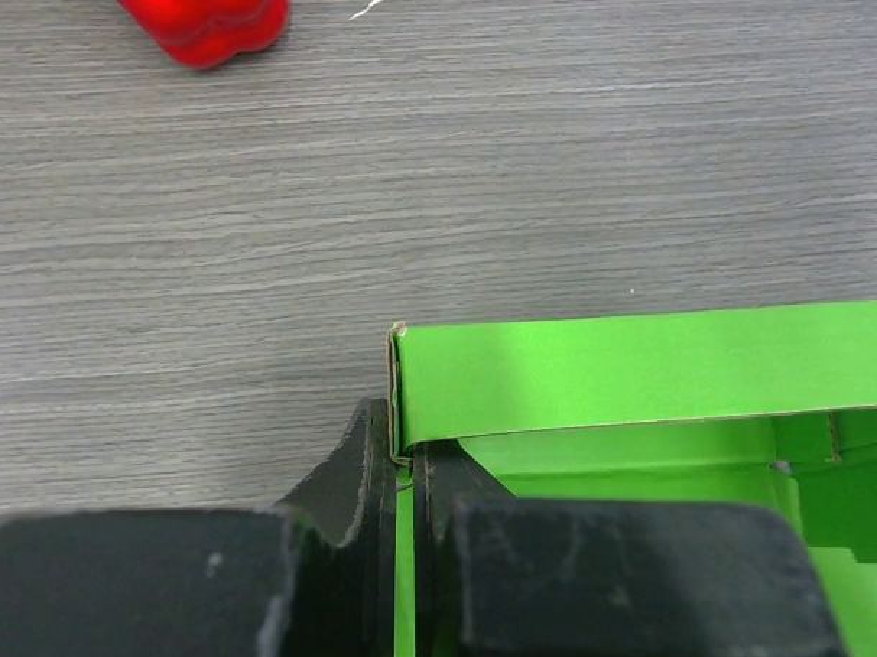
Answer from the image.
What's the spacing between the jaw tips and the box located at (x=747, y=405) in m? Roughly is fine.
0.08
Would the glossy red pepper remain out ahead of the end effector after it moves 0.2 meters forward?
No.
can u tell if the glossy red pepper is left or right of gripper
left
